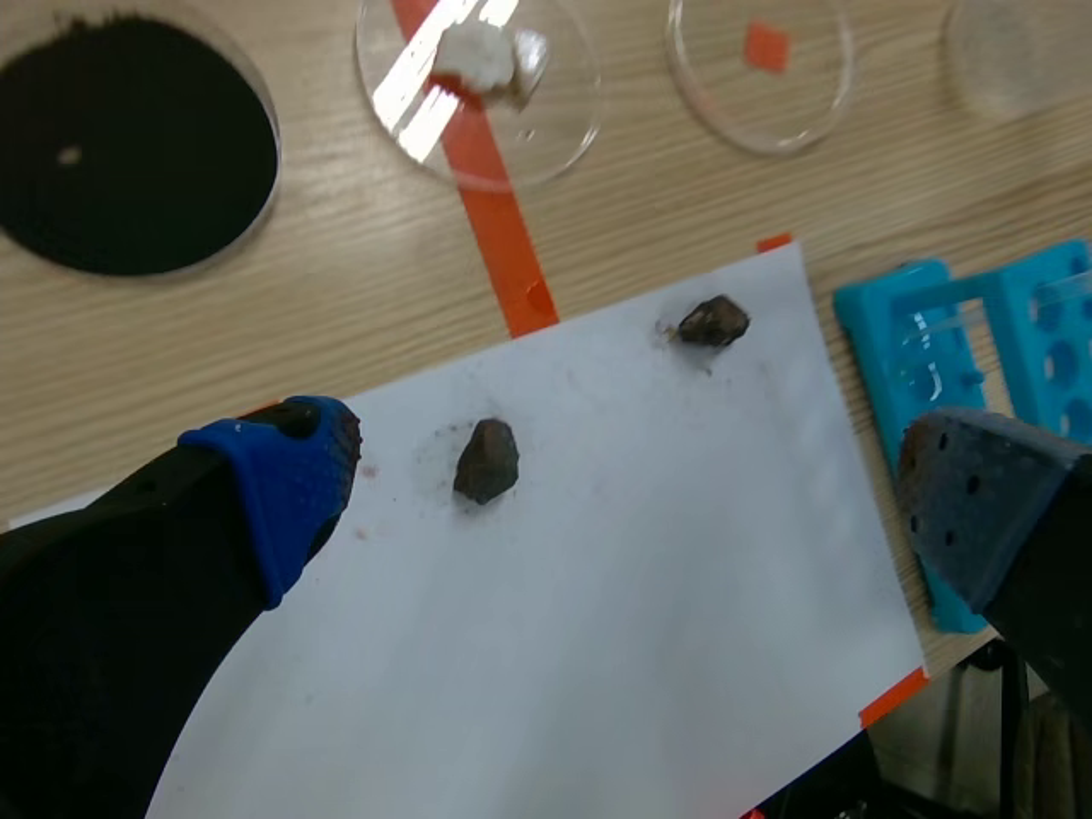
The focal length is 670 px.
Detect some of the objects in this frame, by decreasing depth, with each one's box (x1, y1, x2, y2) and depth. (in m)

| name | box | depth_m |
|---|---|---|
| clear plastic cup | [945, 0, 1092, 119] | 0.335 |
| orange tape strip | [860, 667, 928, 729] | 0.304 |
| clear glass petri dish | [665, 0, 855, 155] | 0.287 |
| white paper sheet | [150, 246, 921, 819] | 0.256 |
| brown rock | [677, 295, 749, 348] | 0.252 |
| orange tape strip | [392, 0, 560, 338] | 0.246 |
| clear glass petri dish | [357, 0, 602, 191] | 0.245 |
| white rock | [432, 20, 515, 94] | 0.230 |
| brown rock | [454, 418, 519, 505] | 0.220 |
| dish of black powder | [0, 15, 278, 275] | 0.201 |

